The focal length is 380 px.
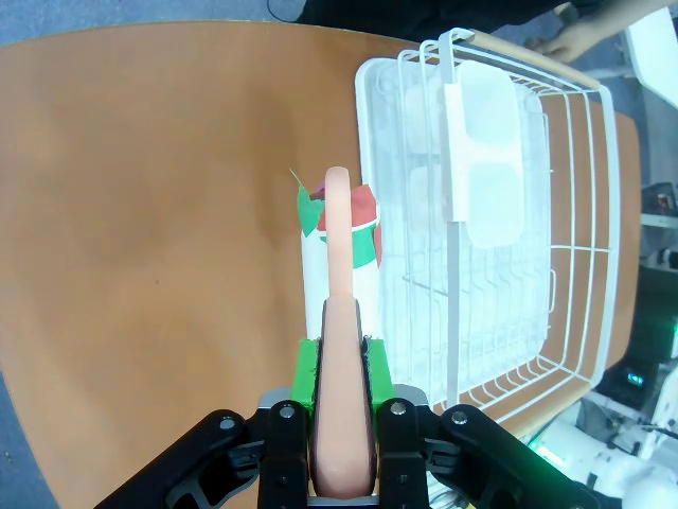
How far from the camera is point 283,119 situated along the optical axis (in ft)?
1.19

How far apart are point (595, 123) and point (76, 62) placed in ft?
2.70

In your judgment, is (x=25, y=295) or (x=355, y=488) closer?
(x=355, y=488)

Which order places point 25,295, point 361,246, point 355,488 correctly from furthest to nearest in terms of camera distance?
point 25,295 > point 361,246 > point 355,488

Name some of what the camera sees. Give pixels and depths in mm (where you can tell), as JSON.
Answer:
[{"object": "rack", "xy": [530, 212]}, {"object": "roller", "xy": [337, 239], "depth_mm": 158}]

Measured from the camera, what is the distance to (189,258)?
1.123ft

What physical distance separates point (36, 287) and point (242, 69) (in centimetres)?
28.9

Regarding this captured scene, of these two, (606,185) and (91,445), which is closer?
(91,445)

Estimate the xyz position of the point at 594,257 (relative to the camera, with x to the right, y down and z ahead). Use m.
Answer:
(0.497, -0.006, 0.632)

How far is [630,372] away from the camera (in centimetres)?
197.9

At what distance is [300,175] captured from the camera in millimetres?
378

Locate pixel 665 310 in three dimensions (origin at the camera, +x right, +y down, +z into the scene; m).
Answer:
(1.505, 0.229, 1.299)

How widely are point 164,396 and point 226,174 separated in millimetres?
229

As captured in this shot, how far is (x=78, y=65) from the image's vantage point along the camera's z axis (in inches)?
10.56

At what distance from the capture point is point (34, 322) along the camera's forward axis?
28.1 centimetres

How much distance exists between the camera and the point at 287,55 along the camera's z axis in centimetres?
35.3

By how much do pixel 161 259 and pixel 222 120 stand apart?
0.14 metres

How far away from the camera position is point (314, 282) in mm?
197
